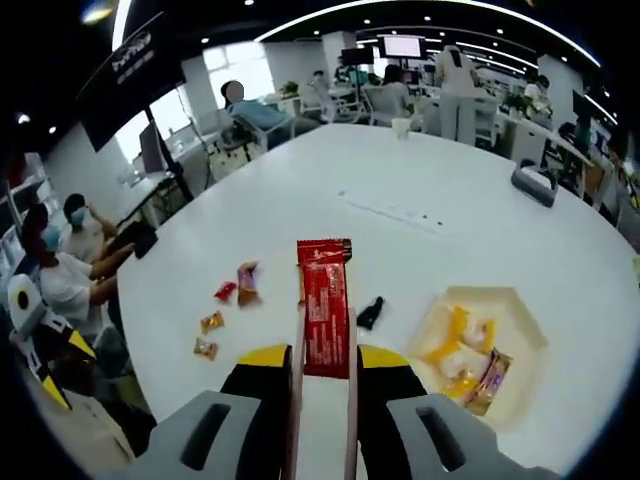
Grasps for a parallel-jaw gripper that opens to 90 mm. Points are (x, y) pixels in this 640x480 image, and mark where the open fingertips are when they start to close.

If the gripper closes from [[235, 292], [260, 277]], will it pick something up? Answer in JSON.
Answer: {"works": true}

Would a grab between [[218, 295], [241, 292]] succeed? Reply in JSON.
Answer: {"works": false, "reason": "finger_hits_object"}

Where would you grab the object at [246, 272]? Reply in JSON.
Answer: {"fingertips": [[235, 285], [261, 280]]}

